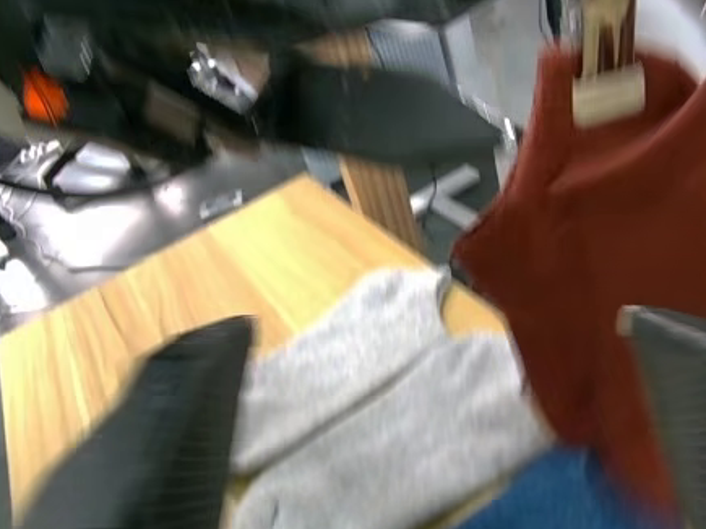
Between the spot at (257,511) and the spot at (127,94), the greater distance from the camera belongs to the spot at (257,511).
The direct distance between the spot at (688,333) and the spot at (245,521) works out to 27.6 centimeters.
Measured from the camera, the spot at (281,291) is 47.9 centimeters away.
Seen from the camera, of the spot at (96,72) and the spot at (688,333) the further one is the spot at (96,72).
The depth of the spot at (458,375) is 35.1 centimeters.
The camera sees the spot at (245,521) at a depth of 31.4 centimeters.
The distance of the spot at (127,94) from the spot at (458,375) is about 25.4 centimeters.
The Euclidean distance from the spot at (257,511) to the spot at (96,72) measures 24.2 centimeters.
